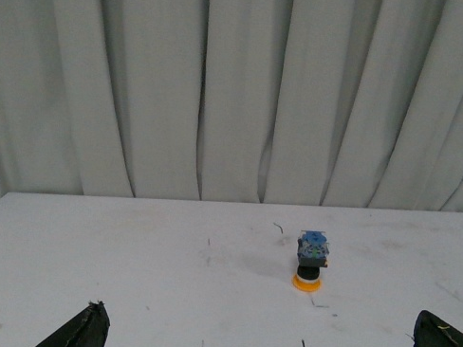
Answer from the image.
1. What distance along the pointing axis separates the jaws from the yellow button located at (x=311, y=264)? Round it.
32 centimeters.
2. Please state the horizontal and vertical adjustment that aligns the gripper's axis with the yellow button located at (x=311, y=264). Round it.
11 centimeters right / 22 centimeters down.
